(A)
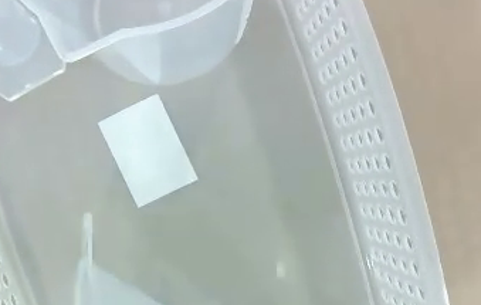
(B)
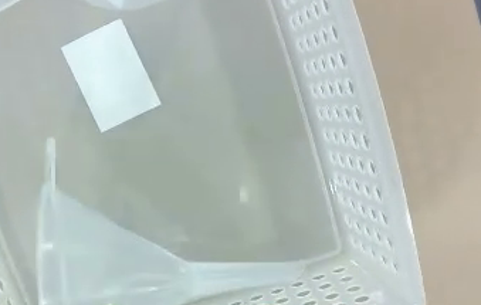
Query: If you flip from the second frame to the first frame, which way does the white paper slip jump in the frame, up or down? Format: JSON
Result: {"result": "down"}
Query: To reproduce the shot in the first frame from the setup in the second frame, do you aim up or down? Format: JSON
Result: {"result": "up"}
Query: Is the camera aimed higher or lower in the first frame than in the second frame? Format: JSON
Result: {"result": "higher"}
